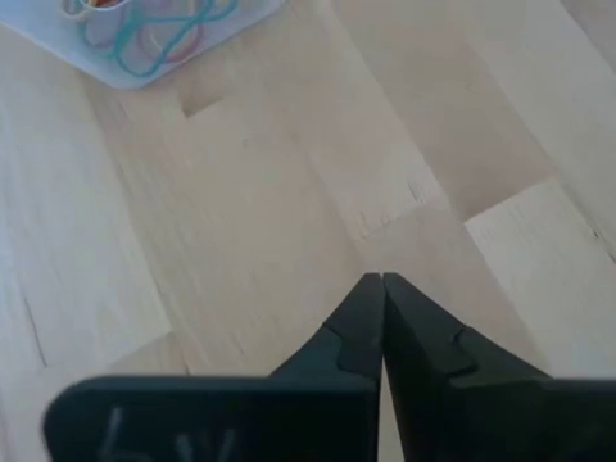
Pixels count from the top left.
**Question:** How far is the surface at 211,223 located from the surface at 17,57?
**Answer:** roughly 167 mm

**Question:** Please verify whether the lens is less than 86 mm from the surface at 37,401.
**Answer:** no

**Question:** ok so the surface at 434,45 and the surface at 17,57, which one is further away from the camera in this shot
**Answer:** the surface at 17,57

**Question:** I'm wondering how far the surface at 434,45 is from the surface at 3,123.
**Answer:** roughly 242 mm

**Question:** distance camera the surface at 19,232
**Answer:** roughly 233 mm

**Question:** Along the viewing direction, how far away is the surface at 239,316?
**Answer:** roughly 194 mm

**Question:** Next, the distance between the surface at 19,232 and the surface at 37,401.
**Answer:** roughly 87 mm

